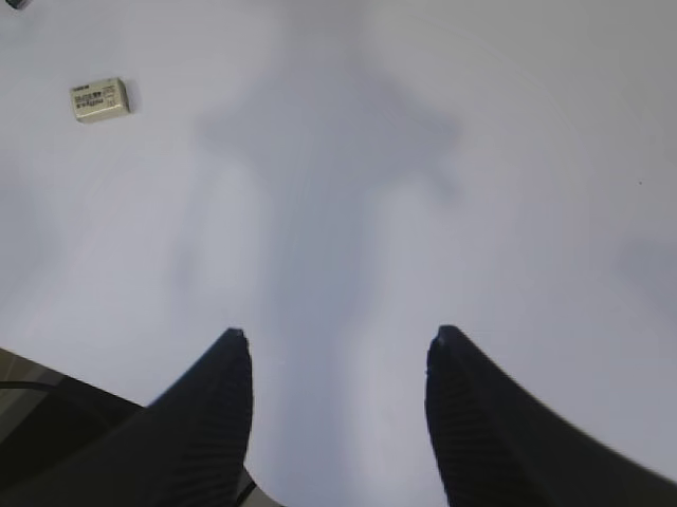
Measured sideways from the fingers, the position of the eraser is 14.7 centimeters left.
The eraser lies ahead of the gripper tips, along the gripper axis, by 25.0 centimeters.
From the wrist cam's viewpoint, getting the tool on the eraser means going up.
